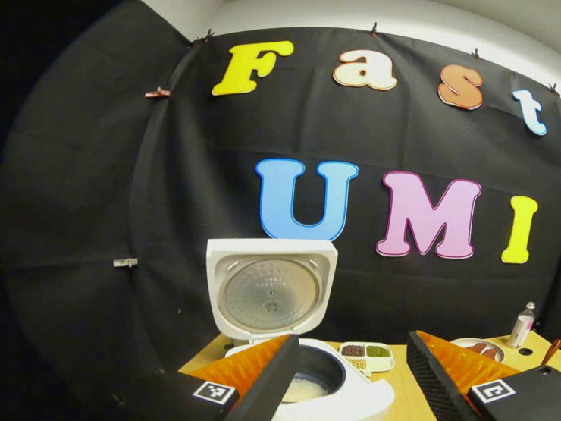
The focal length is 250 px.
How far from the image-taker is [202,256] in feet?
2.67

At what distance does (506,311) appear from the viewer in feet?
1.83

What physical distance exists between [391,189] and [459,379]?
0.72 metres

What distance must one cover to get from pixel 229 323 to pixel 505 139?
43.56 inches

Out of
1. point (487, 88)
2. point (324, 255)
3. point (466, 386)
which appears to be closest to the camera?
point (466, 386)

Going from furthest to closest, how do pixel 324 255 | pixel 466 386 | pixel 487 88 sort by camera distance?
1. pixel 487 88
2. pixel 324 255
3. pixel 466 386

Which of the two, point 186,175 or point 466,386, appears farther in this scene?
point 186,175

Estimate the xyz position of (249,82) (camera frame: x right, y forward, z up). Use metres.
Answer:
(-0.157, 0.819, 0.554)

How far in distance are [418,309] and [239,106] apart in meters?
1.05

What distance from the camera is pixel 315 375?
402 mm

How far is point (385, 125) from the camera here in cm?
71.4

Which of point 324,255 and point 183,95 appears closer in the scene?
point 324,255

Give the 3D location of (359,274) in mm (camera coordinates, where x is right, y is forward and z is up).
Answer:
(248, 721, -236)

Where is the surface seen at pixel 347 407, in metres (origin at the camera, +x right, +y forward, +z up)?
(0.062, 0.210, -0.294)

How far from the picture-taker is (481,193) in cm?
61.8

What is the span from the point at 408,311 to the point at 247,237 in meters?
0.62

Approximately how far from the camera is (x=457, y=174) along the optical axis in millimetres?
645

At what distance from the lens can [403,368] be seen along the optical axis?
0.46 metres

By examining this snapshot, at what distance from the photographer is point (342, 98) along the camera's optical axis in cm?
75.0

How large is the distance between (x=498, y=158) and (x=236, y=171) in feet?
3.13

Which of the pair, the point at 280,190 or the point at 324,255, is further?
the point at 280,190

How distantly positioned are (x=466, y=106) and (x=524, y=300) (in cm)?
94.9

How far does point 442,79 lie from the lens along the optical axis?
0.65m
